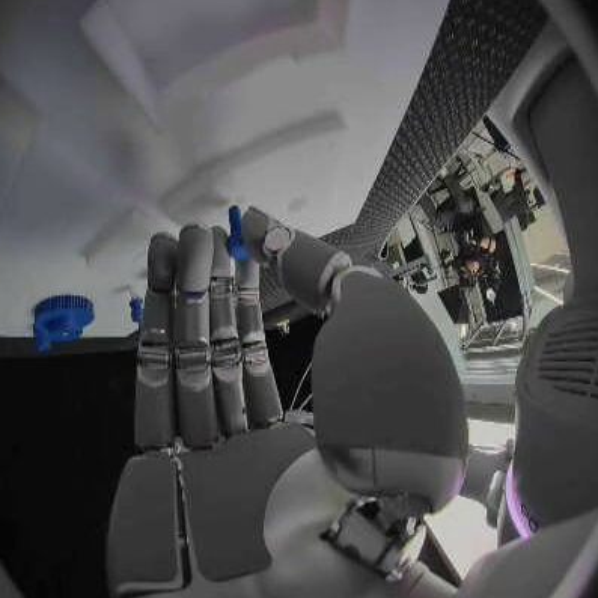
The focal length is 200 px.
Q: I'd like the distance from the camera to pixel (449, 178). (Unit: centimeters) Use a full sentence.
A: Pixel (449, 178) lies at roughly 174.8 centimeters from the camera.
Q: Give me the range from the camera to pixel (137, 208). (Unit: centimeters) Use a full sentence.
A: Pixel (137, 208) lies at roughly 8.6 centimeters from the camera.
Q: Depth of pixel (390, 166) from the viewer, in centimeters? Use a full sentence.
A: Pixel (390, 166) appears at a camera distance of 16.6 centimeters.
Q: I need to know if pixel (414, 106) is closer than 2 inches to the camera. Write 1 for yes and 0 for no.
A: 0
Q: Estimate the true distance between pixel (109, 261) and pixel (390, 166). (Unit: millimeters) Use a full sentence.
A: Measured in 3D, the distance from pixel (109, 261) to pixel (390, 166) is 243 millimeters.
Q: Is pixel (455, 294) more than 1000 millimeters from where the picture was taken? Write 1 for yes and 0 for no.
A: 1
